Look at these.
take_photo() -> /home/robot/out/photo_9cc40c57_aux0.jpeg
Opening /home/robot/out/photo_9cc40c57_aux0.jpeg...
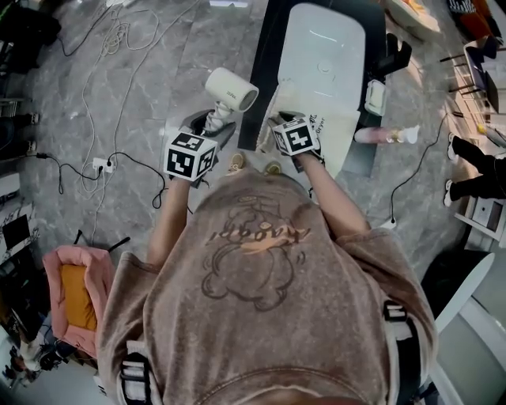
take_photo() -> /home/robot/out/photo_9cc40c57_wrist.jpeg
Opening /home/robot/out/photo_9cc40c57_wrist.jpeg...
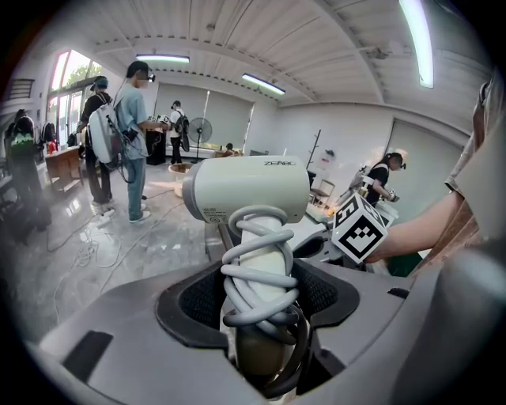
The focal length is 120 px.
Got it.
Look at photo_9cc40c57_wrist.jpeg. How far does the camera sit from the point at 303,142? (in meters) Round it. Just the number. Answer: 3.5
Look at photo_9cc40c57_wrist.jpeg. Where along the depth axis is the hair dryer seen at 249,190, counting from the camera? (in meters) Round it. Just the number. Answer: 0.1
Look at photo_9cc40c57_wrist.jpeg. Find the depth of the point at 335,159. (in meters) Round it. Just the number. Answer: 2.7
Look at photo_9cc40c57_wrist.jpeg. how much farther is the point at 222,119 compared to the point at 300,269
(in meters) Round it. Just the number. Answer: 3.7
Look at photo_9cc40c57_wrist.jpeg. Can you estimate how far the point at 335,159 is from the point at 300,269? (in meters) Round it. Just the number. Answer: 3.4
